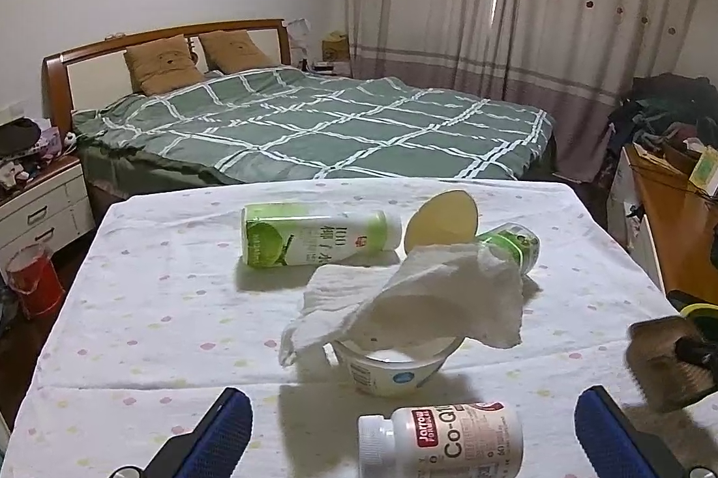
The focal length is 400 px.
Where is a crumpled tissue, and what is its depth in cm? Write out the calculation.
Position in the image: (412, 301)
Edge pixels: (301, 310), (522, 292)
Span in pixels = √((522 - 301)² + (310 - 292)²) = 222 px
Physical span ≈ 13.4 cm
Distance = focal length · physical span / span in pixels = 400 · 13.4 / 222 = 24.1 cm
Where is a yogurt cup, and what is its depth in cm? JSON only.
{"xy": [392, 366], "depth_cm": 22.1}
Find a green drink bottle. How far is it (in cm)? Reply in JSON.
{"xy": [315, 241], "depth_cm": 34.9}
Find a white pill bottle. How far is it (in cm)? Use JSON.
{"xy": [442, 448], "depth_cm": 18.3}
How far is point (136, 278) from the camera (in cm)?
32.2
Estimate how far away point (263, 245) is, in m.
0.33
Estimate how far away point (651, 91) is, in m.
2.03
